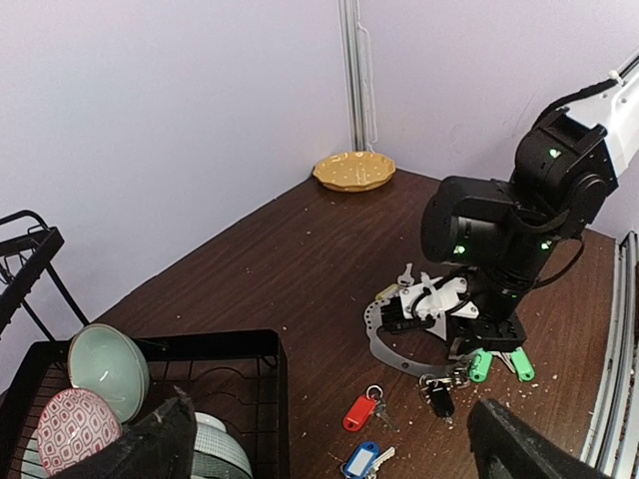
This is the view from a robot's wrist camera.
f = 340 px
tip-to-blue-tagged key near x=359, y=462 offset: 0.03 metres to the right; 0.23 metres down; 0.11 metres forward.
